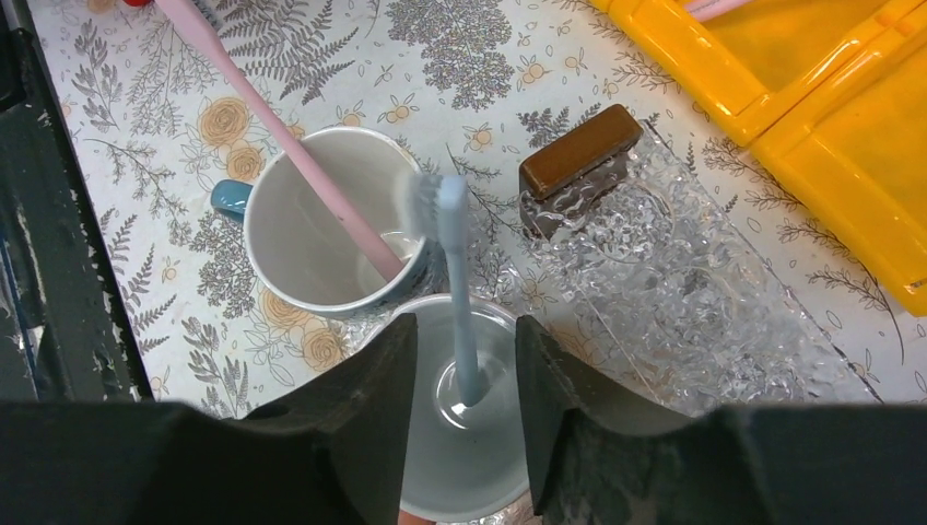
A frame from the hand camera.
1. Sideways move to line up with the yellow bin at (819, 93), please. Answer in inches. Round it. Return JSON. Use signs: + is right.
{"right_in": 7}
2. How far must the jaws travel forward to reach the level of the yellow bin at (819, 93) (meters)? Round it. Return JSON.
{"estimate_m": 0.14}
